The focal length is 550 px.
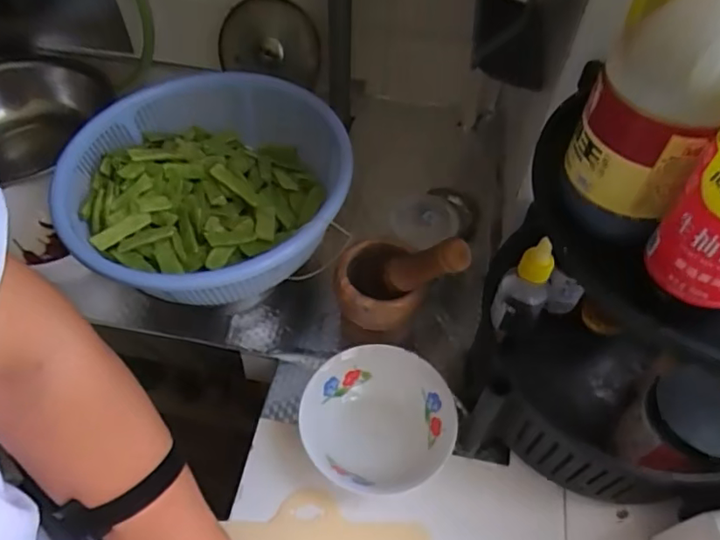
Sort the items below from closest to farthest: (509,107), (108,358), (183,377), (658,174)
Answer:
(658,174) → (108,358) → (509,107) → (183,377)

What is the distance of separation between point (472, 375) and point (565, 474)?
13.7cm

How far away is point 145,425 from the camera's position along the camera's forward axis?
0.38 m

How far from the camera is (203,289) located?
507mm

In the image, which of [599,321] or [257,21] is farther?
[257,21]

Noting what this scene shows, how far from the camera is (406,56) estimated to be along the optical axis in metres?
0.93

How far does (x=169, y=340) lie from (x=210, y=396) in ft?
1.21

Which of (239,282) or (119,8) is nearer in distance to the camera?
(239,282)

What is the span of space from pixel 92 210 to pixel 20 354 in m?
0.30

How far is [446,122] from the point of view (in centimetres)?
94.0

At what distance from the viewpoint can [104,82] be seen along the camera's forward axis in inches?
32.34

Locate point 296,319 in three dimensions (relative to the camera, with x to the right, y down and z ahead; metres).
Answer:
(-0.090, 0.070, 0.789)

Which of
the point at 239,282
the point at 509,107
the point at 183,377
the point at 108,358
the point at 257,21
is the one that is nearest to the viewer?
the point at 108,358

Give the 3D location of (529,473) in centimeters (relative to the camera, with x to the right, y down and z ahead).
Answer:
(17.5, 21.0, 57.1)

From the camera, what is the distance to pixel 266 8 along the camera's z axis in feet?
2.56

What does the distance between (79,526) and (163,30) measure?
73.2 centimetres

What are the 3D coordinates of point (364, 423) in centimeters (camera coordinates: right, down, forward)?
(0.5, 16.3, 58.7)

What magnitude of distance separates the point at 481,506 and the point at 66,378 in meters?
0.43

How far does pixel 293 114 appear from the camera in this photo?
61.3 centimetres

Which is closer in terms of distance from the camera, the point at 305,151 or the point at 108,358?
the point at 108,358

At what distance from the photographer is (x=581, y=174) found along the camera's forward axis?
1.188ft

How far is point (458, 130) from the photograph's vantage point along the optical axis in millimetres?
936

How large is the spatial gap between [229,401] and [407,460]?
537mm
